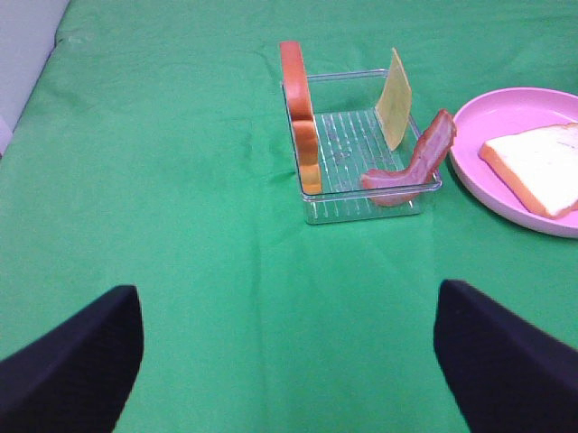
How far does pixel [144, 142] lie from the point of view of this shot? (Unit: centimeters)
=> 52.6 centimeters
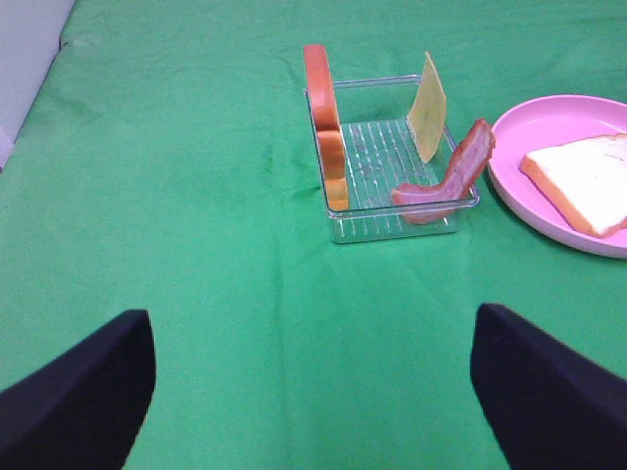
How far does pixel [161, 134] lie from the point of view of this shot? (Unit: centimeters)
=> 54.7 centimeters
